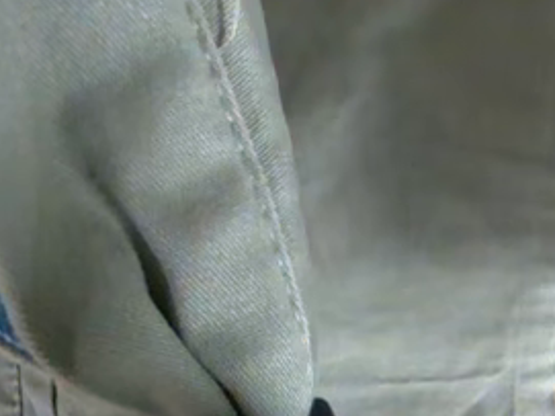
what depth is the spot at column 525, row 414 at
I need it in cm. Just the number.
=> 28.5
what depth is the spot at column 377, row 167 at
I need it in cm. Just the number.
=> 26.2
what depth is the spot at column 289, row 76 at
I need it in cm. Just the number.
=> 24.9
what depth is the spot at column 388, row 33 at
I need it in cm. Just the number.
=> 25.3
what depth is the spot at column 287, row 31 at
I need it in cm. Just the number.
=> 24.7
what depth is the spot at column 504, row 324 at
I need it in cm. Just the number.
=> 27.8
